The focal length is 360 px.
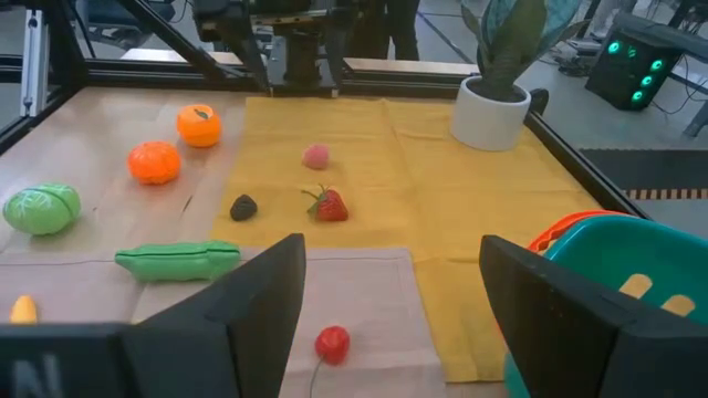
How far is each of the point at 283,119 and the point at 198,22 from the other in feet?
0.693

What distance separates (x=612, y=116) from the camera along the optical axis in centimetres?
268.5

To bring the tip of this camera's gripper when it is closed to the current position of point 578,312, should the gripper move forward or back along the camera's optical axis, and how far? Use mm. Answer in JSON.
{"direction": "back", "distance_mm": 44}

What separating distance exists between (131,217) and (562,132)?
106.50 inches

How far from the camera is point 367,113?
575 mm

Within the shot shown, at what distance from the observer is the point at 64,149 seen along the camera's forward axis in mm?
434

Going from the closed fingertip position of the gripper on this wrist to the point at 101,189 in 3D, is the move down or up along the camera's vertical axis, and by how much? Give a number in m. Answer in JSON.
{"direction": "up", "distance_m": 0.028}

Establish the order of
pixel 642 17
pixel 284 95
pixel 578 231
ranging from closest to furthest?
1. pixel 578 231
2. pixel 284 95
3. pixel 642 17

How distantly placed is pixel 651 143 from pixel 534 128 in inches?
99.17

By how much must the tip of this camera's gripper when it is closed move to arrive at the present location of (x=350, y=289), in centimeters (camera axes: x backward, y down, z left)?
(-20.3, 6.0, 1.2)

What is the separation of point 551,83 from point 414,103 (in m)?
3.134

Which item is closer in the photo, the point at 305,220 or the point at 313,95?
the point at 305,220

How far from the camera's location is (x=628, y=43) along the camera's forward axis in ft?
8.950

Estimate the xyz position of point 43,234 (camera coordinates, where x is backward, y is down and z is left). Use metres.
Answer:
(-0.329, 0.033, 0.284)

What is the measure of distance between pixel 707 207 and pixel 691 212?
140 mm

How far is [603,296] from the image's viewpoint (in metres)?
0.067

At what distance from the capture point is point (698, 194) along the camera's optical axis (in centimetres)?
195.5

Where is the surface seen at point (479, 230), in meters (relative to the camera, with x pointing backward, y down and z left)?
(-0.385, 0.034, -0.136)

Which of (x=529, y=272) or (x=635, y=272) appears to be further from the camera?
(x=635, y=272)

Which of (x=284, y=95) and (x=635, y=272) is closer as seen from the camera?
(x=635, y=272)

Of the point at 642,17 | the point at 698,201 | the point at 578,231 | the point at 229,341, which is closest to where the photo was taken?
the point at 229,341

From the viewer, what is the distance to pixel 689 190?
1978 millimetres

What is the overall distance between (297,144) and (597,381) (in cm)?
45.3

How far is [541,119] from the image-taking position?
570mm

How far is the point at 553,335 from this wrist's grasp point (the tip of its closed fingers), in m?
0.049

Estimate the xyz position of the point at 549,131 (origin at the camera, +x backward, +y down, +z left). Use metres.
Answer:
(-0.546, -0.103, -0.301)

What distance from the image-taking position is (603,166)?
6.934ft
